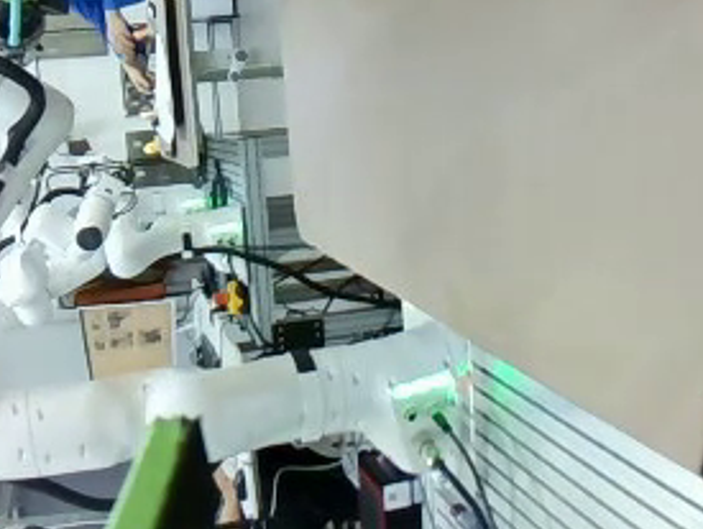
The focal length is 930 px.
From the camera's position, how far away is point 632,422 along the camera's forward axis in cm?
53.6

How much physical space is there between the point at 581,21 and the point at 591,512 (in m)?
0.42

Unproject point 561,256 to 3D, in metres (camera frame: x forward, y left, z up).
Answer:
(0.606, -0.138, 0.004)

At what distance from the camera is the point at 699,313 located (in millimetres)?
455

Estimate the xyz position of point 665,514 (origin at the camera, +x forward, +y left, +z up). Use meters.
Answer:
(0.643, -0.229, -0.187)

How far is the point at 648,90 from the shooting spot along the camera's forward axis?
47.3cm

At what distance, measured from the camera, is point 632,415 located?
53.5 centimetres

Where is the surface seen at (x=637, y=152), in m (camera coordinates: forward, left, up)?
(0.492, -0.157, 0.059)

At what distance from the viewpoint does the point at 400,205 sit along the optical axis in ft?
3.07

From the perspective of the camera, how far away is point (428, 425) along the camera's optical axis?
1133 millimetres

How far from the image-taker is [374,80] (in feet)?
3.17

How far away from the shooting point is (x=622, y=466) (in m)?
0.70

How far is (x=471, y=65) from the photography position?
722 millimetres
